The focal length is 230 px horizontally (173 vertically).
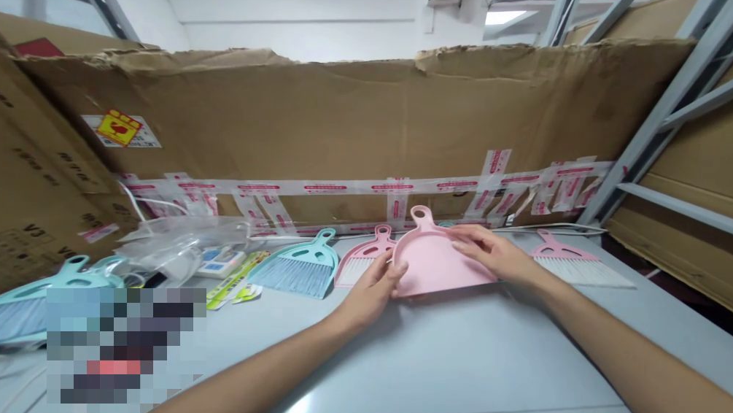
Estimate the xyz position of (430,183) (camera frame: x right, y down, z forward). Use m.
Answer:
(0.132, -0.063, 0.457)

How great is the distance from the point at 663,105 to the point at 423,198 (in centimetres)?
45.4

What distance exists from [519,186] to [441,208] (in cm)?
17.8

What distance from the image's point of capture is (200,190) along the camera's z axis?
51.3cm

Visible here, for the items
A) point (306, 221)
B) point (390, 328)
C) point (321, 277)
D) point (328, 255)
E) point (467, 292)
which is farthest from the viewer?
point (306, 221)

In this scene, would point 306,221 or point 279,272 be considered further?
point 306,221

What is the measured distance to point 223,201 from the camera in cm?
52.8

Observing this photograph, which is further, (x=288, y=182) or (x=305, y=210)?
(x=305, y=210)

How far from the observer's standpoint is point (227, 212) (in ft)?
1.794

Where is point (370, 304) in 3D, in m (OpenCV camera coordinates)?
(0.008, 0.173, 0.323)

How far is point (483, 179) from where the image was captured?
0.450m

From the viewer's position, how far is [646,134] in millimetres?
372

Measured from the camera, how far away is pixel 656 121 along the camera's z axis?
35.5cm

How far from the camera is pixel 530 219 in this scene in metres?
0.568

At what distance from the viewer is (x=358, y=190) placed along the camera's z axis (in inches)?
18.47

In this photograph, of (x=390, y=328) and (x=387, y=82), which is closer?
(x=387, y=82)

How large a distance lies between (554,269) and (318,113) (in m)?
0.576

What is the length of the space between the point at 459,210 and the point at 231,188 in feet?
1.641

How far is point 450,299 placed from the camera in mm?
403

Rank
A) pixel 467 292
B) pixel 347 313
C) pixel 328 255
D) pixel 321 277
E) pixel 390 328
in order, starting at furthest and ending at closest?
pixel 328 255 → pixel 321 277 → pixel 467 292 → pixel 390 328 → pixel 347 313

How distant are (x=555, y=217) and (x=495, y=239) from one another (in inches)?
13.82

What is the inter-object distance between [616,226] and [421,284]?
1.721 feet

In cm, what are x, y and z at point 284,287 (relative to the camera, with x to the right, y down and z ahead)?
(-14.9, 19.8, 45.7)
